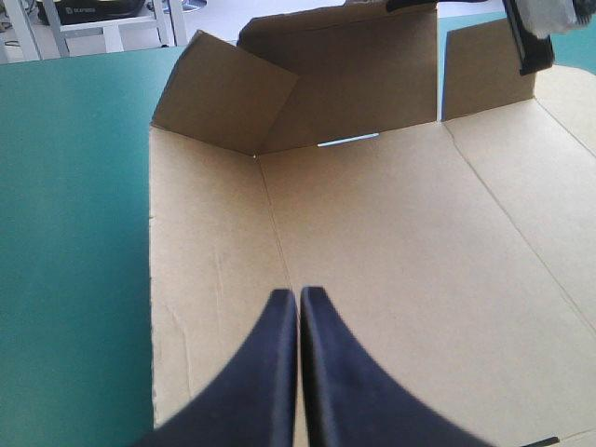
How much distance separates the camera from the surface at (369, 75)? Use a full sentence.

The z-distance from the camera to the surface at (369, 75) is 359 mm.

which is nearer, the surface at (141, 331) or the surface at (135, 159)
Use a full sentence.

In the depth comparison of the surface at (141, 331) and the surface at (135, 159), the closer one is the surface at (141, 331).

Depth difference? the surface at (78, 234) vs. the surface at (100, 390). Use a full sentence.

Taking the surface at (100, 390) as the reference, the surface at (78, 234) is farther away by 108 mm.

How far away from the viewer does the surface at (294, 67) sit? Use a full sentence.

The surface at (294, 67) appears at a camera distance of 339 mm.

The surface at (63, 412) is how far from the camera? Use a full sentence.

From the lens, the surface at (63, 412) is about 270 mm away.

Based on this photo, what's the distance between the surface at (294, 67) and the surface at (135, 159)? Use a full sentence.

The surface at (294, 67) and the surface at (135, 159) are 221 mm apart.

